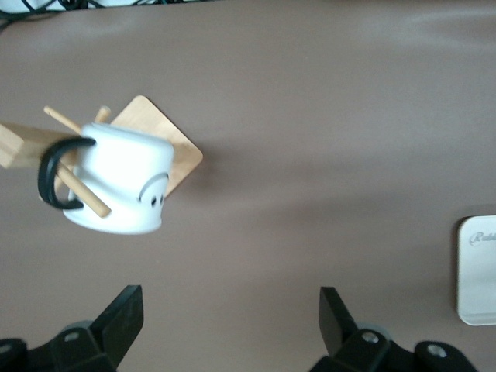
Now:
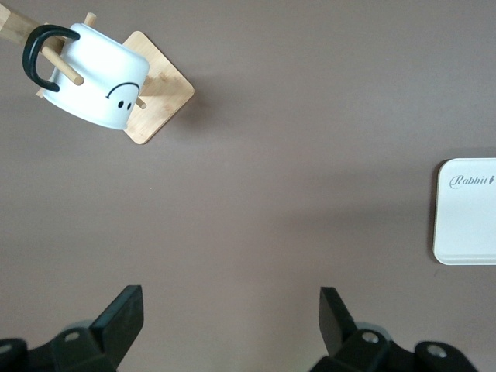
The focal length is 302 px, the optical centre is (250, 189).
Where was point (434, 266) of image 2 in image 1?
[459, 326]
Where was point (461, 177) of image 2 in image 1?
[480, 234]
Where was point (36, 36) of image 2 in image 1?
[50, 156]
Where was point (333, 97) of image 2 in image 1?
[349, 158]
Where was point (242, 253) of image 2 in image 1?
[259, 325]
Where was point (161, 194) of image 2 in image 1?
[169, 267]
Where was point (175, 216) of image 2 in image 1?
[185, 290]
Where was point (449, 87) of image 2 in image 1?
[463, 145]
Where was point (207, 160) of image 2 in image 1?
[218, 228]
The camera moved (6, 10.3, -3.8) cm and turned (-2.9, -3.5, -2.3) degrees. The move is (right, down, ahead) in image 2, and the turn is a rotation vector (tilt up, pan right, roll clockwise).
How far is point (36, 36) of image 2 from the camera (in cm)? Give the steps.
Same point in image 1: (50, 156)
Lens distortion: small
Without the rotation = (50, 156) rotated by (2.9, 3.5, 2.3) degrees = (76, 135)
Shift in y = 135 − 36 = 99 px
Pixels from centre = 135 − 189 = -54 px
Depth = (focal length × move down − pixels from centre × move ahead) / shift = (302 × 10.3 − (-54) × (-3.8)) / 99 = (3110.6 − 205.2) / 99 = 2905.4 / 99 = 29.3 cm
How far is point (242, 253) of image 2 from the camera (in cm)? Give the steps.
Same point in image 1: (259, 325)
Lens distortion: small
Without the rotation = (259, 325) rotated by (2.9, 3.5, 2.3) degrees = (272, 308)
Shift in y = 308 − 253 = 55 px
Pixels from centre = 308 − 189 = 119 px
Depth = (focal length × move down − pixels from centre × move ahead) / shift = (302 × 10.3 − 119 × (-3.8)) / 55 = (3110.6 − (-452.2)) / 55 = 3562.8 / 55 = 64.8 cm
